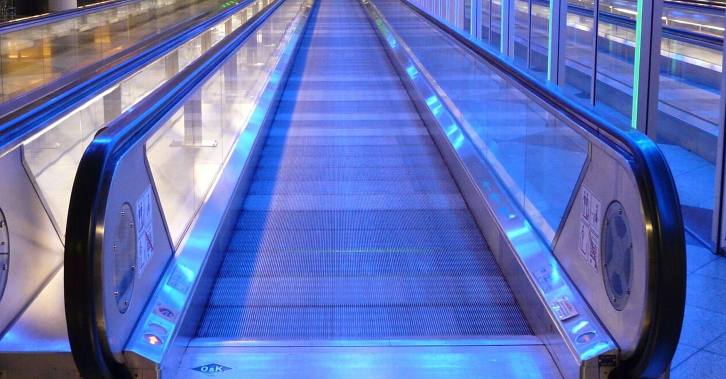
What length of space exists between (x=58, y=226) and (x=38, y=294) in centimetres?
38

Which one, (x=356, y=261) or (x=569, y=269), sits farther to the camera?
(x=356, y=261)

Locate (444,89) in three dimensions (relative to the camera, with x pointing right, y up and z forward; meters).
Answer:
(0.76, 0.93, 7.93)

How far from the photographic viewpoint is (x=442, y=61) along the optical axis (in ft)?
26.9

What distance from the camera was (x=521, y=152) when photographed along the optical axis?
4.67m

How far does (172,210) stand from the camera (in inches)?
148

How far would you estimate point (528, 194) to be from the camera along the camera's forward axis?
14.2ft

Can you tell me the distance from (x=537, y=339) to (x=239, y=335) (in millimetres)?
1232

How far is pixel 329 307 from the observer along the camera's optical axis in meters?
3.92

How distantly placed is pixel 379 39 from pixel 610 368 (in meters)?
14.1

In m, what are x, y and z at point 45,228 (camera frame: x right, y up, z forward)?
(-1.18, -0.15, 3.12)

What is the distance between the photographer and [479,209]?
5.02 meters

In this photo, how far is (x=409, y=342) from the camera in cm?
327

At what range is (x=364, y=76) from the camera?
1166 cm

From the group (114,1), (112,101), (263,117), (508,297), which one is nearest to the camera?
(508,297)

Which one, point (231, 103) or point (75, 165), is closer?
point (75, 165)

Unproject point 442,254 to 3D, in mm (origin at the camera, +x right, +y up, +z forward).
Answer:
(429, -353, 4610)

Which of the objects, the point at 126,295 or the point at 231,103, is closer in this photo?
the point at 126,295

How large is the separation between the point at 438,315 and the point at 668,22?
4.61 metres

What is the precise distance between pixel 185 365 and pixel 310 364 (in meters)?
0.45

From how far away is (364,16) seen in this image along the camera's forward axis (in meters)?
23.2

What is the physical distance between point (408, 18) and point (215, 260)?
27.8ft

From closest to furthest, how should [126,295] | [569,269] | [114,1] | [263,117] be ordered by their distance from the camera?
[126,295]
[569,269]
[263,117]
[114,1]
